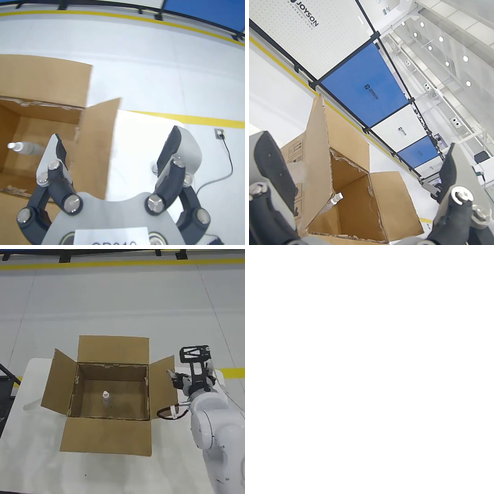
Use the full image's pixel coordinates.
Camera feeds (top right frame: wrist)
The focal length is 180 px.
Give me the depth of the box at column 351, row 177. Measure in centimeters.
Roughly 62 centimeters.
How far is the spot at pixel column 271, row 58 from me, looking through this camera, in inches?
Roughly 81 inches.
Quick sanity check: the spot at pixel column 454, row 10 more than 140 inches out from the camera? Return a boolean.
True
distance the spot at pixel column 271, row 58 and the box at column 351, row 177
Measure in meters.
Roughly 2.04 meters.
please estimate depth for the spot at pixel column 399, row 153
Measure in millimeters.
Roughly 4387 millimeters.
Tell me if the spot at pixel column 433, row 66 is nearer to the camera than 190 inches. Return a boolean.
False
